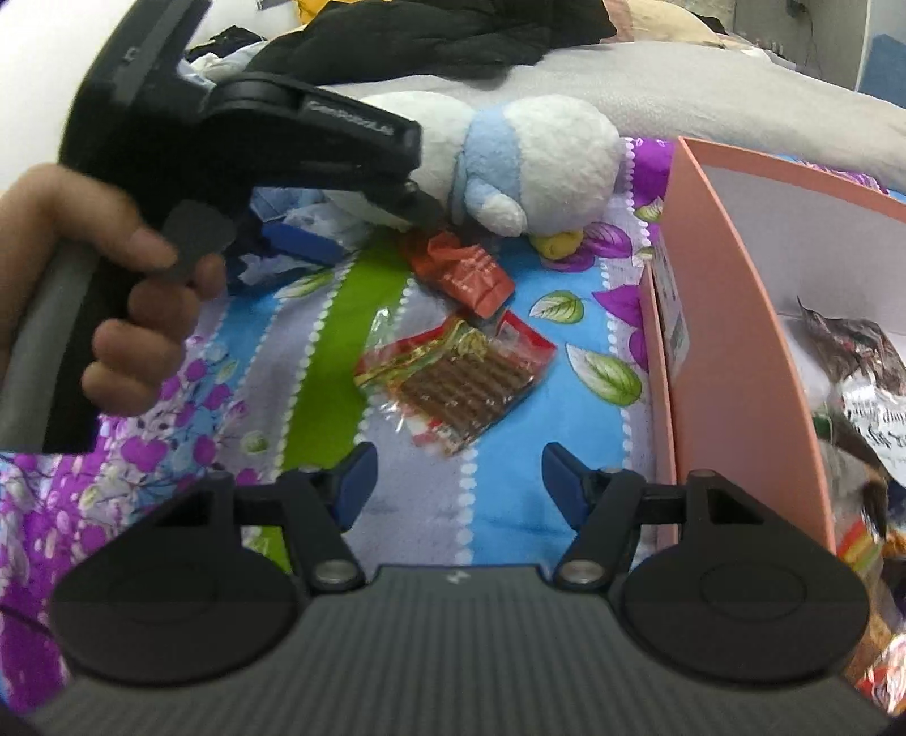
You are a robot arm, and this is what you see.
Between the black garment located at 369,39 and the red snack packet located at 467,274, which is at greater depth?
black garment
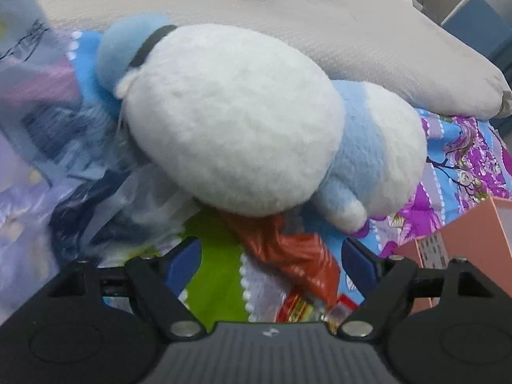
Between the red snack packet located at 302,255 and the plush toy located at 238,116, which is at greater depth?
red snack packet
